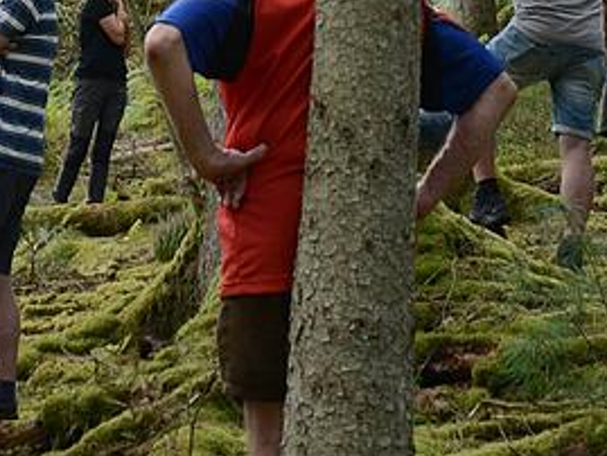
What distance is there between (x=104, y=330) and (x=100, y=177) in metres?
4.69

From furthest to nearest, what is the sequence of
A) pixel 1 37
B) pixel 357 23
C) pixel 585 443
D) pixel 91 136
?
pixel 91 136 → pixel 1 37 → pixel 585 443 → pixel 357 23

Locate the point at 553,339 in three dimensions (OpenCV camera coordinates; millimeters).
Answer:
(886, 396, 5901)

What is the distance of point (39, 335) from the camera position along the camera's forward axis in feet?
25.6

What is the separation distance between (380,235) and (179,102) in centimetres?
70

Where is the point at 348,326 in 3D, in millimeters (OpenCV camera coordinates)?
(92, 202, 3383)

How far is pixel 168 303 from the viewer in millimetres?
7234

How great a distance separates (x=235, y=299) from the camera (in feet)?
13.1

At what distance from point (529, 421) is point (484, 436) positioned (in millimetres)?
164

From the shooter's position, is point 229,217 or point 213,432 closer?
point 229,217

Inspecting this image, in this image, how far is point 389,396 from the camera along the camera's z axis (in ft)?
11.2

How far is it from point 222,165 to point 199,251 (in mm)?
3104

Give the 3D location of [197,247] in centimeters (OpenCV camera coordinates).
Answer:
(-46, 8, 705)

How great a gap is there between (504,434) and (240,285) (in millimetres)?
1961

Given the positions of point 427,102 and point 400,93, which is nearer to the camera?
point 400,93

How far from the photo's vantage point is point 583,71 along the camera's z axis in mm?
8178

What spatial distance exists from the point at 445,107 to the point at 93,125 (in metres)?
7.98

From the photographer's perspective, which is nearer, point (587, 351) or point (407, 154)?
point (407, 154)

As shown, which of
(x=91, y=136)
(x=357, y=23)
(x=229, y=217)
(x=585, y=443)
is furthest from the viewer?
(x=91, y=136)

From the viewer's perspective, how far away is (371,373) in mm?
3386

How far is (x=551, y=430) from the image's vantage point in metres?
5.55

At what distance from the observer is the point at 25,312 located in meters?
8.44

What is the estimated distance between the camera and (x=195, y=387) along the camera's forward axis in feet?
20.5
